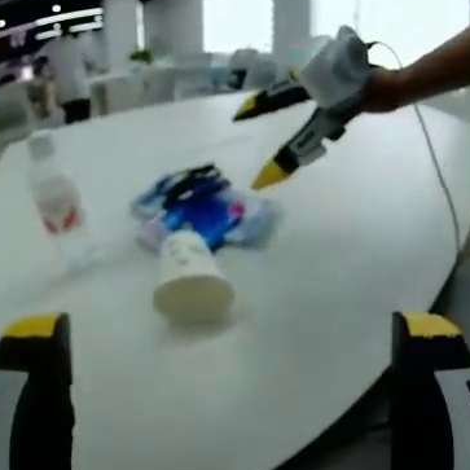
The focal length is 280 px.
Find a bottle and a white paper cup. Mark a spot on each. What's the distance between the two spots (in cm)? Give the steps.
Bottle: pixel (56, 196), depth ~ 26.0 cm
White paper cup: pixel (194, 293), depth ~ 23.5 cm
Gap in the image plane ~ 18.1 cm
Depth gap = 26.0 - 23.5 = 2.5 cm
Distance = sqrt(gap in the image plane**2 + depth gap**2) = sqrt(18.1**2 + 2.5**2) = 18.3 cm
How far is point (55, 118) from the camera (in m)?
2.09
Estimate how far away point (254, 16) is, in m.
3.27
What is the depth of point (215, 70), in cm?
271.4
